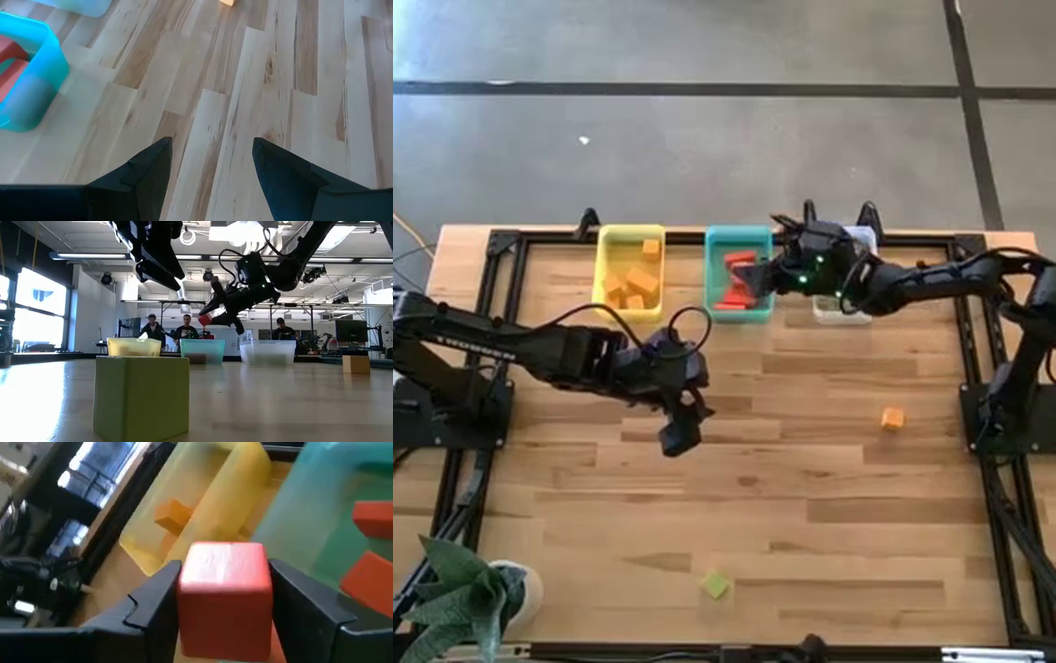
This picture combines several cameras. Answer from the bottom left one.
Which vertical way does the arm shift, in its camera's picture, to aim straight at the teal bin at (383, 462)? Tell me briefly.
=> Up from the camera's view.
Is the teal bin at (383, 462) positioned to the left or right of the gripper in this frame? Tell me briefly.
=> The answer is right.
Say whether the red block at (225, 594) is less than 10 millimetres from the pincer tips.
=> Nope.
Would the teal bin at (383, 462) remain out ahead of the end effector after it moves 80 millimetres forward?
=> Yep.
